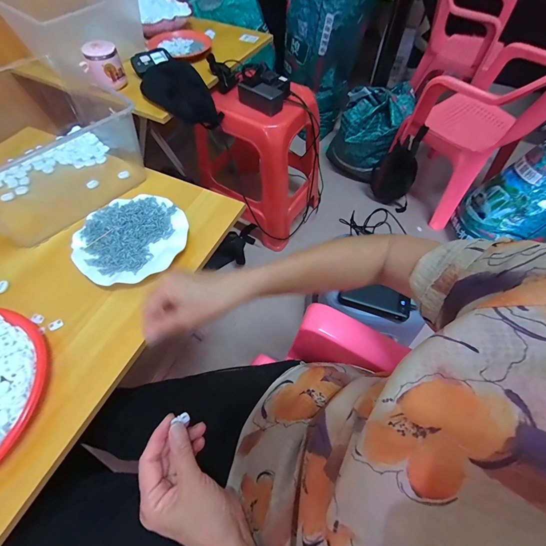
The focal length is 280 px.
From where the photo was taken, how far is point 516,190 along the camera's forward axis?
0.813 metres

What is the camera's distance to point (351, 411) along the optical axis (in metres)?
0.292

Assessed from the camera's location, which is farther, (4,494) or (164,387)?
(164,387)

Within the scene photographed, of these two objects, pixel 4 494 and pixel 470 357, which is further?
pixel 4 494

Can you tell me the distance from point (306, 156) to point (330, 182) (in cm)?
23.2

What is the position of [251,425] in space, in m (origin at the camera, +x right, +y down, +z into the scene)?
(-0.030, 0.207, 0.378)

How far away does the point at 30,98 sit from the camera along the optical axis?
86.3cm

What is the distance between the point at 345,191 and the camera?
121.0 centimetres

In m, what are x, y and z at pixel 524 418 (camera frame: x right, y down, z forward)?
(0.156, 0.090, 0.172)

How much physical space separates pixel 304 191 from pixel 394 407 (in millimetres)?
906

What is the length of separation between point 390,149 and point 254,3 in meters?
0.799

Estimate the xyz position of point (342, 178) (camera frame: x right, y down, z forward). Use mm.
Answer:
(306, -416, 1227)

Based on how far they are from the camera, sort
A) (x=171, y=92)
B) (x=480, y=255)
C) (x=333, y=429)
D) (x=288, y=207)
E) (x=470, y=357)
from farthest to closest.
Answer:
(x=288, y=207) > (x=171, y=92) > (x=333, y=429) > (x=480, y=255) > (x=470, y=357)

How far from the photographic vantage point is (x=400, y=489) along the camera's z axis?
8.01 inches

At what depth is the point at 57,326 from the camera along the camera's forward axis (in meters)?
0.408

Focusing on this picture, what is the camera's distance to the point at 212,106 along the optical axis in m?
0.741

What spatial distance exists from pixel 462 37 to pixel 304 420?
5.458 feet

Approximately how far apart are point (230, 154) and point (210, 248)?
749 mm

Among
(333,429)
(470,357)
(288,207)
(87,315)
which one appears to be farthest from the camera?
(288,207)

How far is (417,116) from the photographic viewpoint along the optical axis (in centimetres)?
90.5

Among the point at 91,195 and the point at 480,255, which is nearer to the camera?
the point at 480,255

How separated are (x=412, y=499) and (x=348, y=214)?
1128mm

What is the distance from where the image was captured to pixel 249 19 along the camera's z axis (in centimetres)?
112.2
